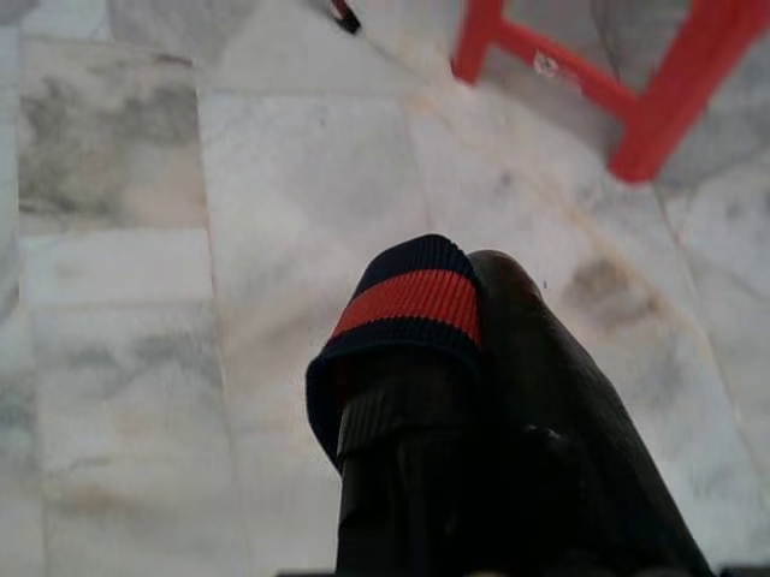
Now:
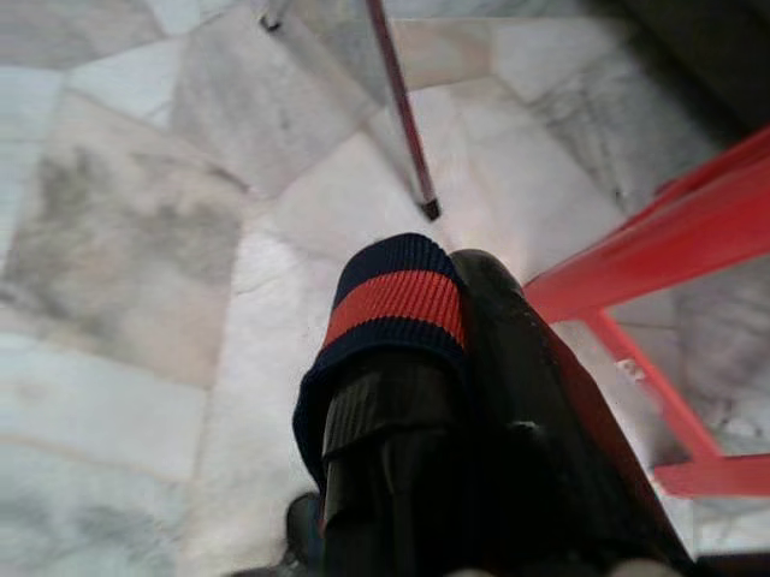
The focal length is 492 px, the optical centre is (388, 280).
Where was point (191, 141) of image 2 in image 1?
[134, 41]
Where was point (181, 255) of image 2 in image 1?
[153, 132]
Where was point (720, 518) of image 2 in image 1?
[682, 194]
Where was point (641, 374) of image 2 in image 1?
[554, 63]
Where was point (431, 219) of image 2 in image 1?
[352, 31]
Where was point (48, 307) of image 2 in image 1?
[61, 205]
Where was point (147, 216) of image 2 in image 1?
[118, 112]
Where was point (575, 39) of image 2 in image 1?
out of view
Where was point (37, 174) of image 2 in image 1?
[21, 111]
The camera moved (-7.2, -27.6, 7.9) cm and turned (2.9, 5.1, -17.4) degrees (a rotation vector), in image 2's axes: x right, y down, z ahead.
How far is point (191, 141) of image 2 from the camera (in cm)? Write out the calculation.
Match in image 1: (134, 41)
Lens distortion: small
Corrected for the turn = (134, 41) rotated by (-2.9, -5.1, 17.4) degrees = (167, -11)
Disparity in y = -11 - 141 = -152 px
Pixels from centre = -11 - 280 = -291 px
Depth = (focal length · move down - pixels from centre · move ahead) / disparity = (492 · (-27.6) - (-291) · 7.9) / (-152) = (-13579.2 - (-2298.9)) / (-152) = -11280.3 / (-152) = 74.2 cm
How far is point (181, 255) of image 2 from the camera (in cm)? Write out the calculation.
Match in image 1: (153, 132)
Lens distortion: small
Corrected for the turn = (153, 132) rotated by (-2.9, -5.1, 17.4) degrees = (156, 81)
Disparity in y = 81 - 255 = -174 px
Pixels from centre = 81 - 280 = -199 px
Depth = (focal length · move down - pixels from centre · move ahead) / disparity = (492 · (-27.6) - (-199) · 7.9) / (-174) = (-13579.2 - (-1572.1)) / (-174) = -12007.1 / (-174) = 69.0 cm
